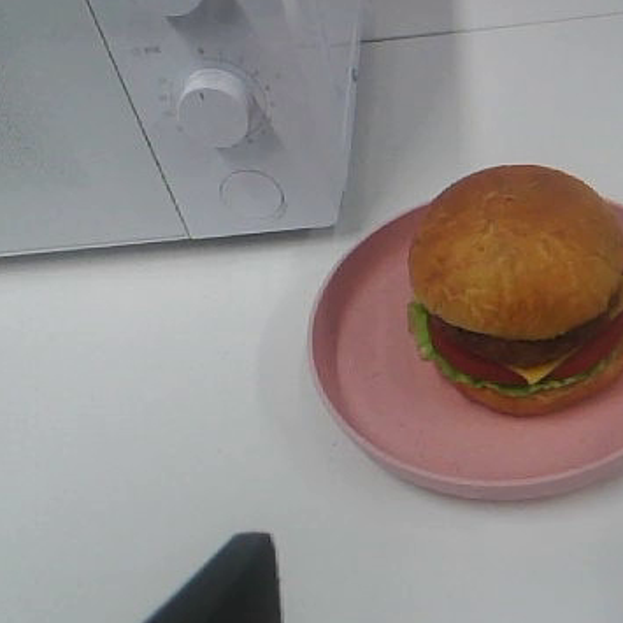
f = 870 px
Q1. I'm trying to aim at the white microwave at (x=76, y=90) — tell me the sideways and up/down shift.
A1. left 18.2 centimetres, up 3.7 centimetres

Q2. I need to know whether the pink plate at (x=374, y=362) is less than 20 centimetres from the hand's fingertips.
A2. no

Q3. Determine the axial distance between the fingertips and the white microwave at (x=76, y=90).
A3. approx. 38.1 centimetres

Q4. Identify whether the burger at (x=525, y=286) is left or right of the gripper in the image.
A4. right

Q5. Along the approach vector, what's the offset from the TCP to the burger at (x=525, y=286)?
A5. approx. 26.0 centimetres

